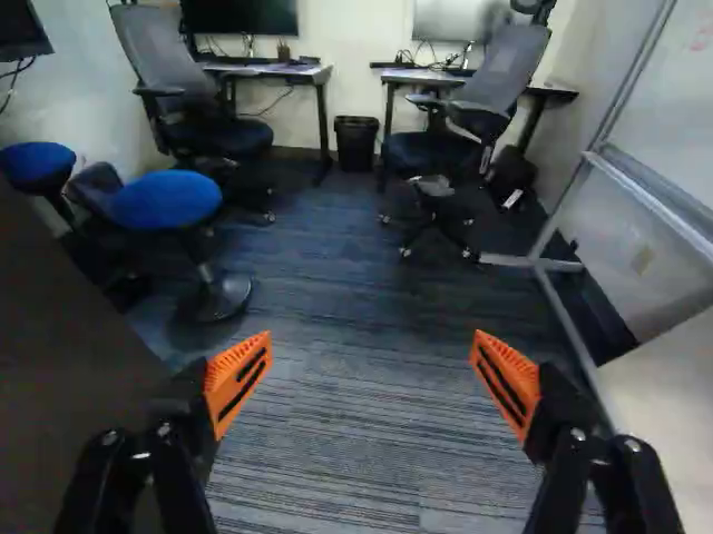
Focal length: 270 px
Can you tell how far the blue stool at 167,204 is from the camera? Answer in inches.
31.9 in

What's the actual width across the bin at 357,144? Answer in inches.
12.4 in

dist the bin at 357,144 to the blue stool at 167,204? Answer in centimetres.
177.0 cm

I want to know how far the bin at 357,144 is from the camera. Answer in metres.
2.238 m

